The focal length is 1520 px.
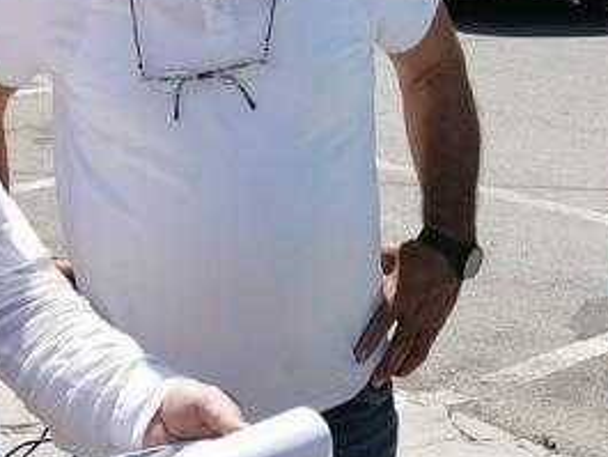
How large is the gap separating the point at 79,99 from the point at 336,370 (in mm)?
608

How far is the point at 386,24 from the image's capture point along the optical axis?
2664 millimetres

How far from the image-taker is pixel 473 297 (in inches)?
229

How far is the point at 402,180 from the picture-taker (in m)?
7.34

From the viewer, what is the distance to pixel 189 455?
1607 millimetres

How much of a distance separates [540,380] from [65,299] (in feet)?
10.5

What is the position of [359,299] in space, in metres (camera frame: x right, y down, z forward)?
(0.09, 0.12, 2.54)

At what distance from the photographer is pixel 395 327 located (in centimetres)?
265

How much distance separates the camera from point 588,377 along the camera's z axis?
16.6 feet

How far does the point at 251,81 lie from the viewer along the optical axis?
2.40 m

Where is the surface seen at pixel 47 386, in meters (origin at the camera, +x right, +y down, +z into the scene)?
(-0.34, 0.21, 2.00)

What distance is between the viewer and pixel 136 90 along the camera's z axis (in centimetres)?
240

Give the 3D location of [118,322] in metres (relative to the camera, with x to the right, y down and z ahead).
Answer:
(-0.30, 0.15, 2.45)

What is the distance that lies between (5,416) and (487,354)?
1660mm

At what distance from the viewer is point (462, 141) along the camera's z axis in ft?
9.37

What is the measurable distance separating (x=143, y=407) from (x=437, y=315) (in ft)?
2.96
